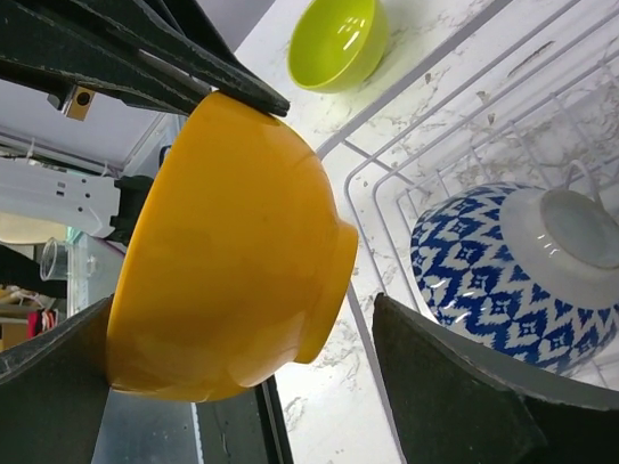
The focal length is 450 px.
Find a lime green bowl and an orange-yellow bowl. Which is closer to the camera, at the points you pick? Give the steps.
Lime green bowl: at (339, 40), depth ≈ 47.5 cm
Orange-yellow bowl: at (239, 259), depth ≈ 11.7 cm
Compare the depths: 11.7 < 47.5
Answer: orange-yellow bowl
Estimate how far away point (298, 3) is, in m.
0.578
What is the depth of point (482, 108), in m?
0.361
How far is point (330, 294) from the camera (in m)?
0.135
